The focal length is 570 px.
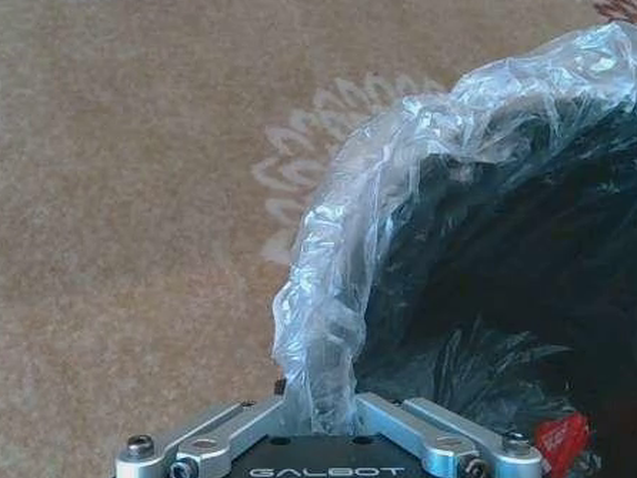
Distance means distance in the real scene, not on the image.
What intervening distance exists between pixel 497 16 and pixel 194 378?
0.76m

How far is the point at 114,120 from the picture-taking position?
594mm

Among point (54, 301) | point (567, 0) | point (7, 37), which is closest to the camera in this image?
point (54, 301)

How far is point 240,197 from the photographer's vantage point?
591mm

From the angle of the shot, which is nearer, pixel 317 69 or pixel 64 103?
pixel 64 103

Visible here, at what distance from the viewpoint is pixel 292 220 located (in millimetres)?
594

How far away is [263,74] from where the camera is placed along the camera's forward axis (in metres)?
0.70

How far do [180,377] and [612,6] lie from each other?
1.02 metres

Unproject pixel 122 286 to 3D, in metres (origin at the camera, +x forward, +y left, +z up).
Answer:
(0.499, 0.179, -0.043)

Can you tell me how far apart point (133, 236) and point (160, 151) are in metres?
0.11

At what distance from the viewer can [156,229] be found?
21.30 inches

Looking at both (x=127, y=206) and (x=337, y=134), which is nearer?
(x=127, y=206)

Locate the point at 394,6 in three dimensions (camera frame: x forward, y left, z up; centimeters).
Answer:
(85.5, -11.2, 34.6)

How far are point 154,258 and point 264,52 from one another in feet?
1.09

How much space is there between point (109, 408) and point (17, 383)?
0.07 metres

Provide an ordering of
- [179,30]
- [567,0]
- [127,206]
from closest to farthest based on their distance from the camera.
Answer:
1. [127,206]
2. [179,30]
3. [567,0]

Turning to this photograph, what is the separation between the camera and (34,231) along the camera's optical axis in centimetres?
50.0

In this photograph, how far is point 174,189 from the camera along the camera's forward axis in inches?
22.49

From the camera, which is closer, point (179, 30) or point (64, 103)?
point (64, 103)

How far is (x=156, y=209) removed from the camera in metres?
0.55

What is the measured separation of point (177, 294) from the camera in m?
0.51

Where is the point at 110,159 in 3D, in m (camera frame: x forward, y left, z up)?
(0.566, 0.213, 0.082)

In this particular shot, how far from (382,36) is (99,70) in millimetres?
395
